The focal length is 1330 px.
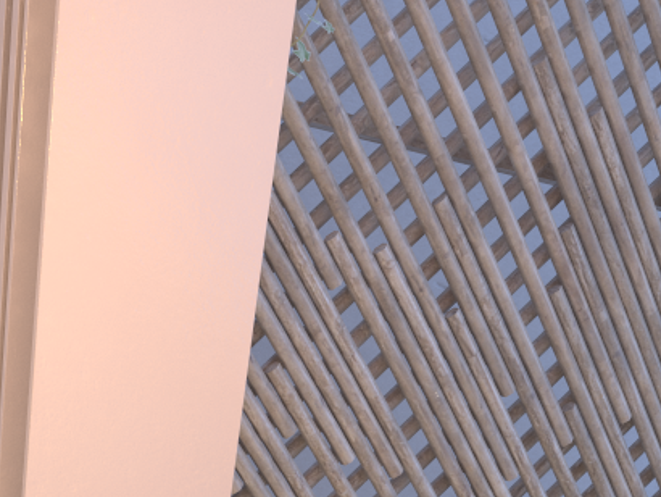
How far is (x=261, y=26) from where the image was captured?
0.98m

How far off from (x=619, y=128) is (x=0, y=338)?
2386 mm

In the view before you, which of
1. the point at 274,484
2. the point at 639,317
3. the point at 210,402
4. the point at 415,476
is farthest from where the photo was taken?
the point at 639,317

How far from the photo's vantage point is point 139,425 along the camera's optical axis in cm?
95

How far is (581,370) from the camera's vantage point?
128 inches

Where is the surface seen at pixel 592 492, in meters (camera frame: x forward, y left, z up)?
(3.36, -0.64, -0.53)

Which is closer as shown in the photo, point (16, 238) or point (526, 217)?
point (16, 238)

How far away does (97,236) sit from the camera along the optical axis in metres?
0.94

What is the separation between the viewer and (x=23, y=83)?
3.28 feet

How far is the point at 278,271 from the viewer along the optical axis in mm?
2822

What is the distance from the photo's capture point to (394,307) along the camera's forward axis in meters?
2.95

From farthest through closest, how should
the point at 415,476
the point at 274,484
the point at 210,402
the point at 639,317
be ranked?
the point at 639,317 > the point at 415,476 > the point at 274,484 > the point at 210,402

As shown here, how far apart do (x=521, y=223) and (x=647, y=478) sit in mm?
719

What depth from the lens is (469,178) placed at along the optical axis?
3.11 metres

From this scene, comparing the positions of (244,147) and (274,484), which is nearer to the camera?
(244,147)

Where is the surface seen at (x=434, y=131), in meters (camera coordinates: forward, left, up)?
(2.98, -0.20, 0.20)

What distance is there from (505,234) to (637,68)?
0.41 metres

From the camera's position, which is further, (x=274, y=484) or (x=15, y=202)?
(x=274, y=484)

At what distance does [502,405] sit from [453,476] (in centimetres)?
18

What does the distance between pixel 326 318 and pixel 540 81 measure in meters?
0.63

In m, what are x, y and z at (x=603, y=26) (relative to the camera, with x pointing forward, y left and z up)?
(4.68, -0.78, 0.56)

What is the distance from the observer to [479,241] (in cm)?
306

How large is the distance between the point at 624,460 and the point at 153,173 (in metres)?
2.55
